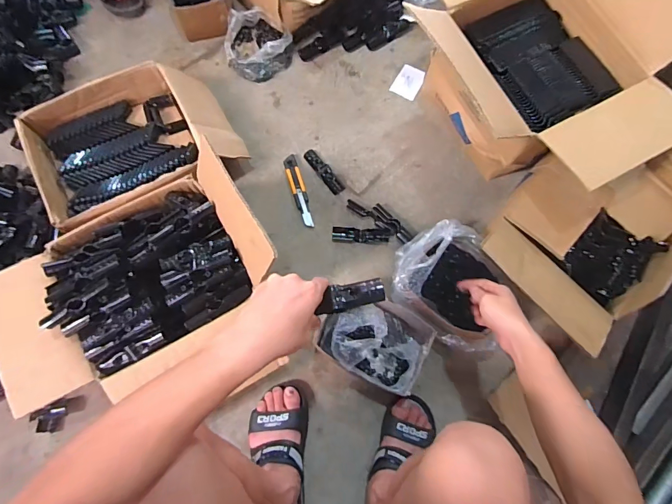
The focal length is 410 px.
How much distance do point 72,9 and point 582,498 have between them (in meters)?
1.478

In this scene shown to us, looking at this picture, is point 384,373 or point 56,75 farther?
point 56,75

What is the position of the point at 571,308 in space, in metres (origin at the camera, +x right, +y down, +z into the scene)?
(0.414, 0.100, 0.714)

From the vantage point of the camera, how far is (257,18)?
41.47 inches

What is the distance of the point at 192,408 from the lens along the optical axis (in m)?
0.375

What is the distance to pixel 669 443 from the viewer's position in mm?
774

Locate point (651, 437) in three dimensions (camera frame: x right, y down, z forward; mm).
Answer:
(607, 358, 782)

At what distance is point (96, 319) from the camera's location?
0.692m

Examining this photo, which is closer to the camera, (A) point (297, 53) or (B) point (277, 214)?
(B) point (277, 214)

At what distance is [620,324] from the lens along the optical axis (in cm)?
88.0

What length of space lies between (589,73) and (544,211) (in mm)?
296

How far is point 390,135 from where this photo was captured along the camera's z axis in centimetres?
100.7

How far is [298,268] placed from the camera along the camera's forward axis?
2.939 ft

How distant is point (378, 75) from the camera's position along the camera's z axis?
1062 millimetres

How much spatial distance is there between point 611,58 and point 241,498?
3.295ft

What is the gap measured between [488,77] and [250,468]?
2.449ft

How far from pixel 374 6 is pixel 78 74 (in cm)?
79.6

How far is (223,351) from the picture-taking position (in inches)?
15.81

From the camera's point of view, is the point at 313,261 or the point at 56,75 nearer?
the point at 313,261

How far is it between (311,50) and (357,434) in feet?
3.084

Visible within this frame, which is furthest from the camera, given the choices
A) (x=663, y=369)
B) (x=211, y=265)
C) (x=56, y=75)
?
(x=56, y=75)

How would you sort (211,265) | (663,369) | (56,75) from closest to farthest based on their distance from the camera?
(211,265), (663,369), (56,75)

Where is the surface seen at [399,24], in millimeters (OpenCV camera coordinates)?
(169, -601, 1073)
